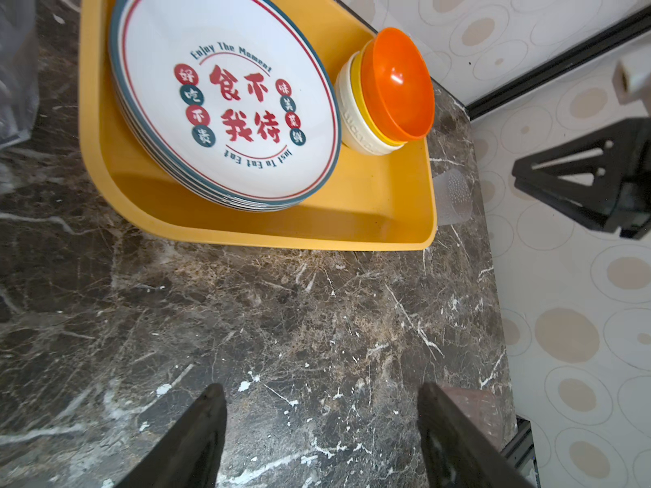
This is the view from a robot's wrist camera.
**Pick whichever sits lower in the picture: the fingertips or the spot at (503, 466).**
the spot at (503, 466)

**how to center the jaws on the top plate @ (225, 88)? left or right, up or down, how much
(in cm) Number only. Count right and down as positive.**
[-8.1, -9.4]

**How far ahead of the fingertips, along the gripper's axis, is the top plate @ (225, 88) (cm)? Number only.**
21.4

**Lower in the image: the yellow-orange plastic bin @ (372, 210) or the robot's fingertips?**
the robot's fingertips

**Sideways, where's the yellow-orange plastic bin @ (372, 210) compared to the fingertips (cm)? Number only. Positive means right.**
7.6

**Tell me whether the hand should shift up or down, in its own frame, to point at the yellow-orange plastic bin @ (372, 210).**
down

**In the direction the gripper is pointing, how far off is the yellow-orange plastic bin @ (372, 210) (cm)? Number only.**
30.1

